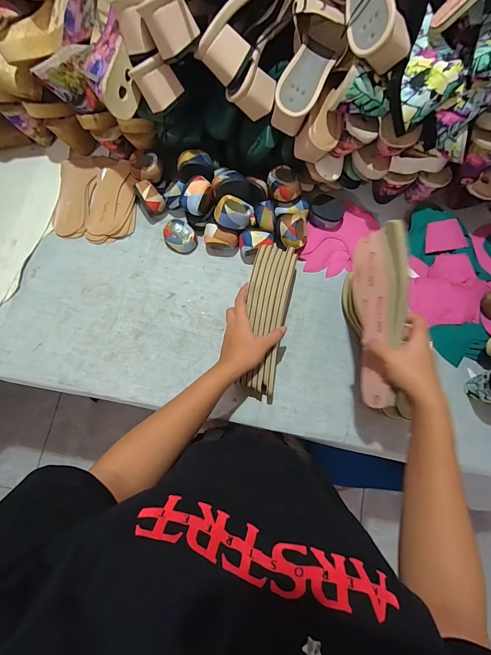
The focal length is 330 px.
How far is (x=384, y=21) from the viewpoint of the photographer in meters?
0.38

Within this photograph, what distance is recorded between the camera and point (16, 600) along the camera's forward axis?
15.6 cm

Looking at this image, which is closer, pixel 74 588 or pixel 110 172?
pixel 74 588

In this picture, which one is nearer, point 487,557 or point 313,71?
point 313,71

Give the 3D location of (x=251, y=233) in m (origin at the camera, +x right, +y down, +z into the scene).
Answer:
(0.011, -0.165, 0.575)

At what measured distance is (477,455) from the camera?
0.56 metres

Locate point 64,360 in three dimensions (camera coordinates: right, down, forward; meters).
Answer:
(-0.314, 0.058, 0.569)

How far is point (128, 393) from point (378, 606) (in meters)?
0.46

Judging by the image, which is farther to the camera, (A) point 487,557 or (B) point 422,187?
(A) point 487,557

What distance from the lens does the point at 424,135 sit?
466mm

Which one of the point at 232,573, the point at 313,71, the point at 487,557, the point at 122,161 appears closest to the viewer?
the point at 232,573

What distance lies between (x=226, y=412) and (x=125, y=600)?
392 mm

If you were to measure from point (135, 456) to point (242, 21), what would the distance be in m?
0.59

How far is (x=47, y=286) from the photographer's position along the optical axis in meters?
0.61

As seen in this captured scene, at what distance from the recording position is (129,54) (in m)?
0.46

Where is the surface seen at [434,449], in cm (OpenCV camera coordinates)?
(19.9, 12.9, 34.6)

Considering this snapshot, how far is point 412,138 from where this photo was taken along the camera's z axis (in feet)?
1.53

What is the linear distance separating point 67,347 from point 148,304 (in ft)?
0.52

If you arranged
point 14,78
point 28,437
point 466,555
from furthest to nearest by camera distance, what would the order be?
point 28,437 > point 14,78 > point 466,555

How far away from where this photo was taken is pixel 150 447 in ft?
1.22

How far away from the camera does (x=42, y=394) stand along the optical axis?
124.9 cm

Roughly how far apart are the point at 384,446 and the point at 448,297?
0.918 ft
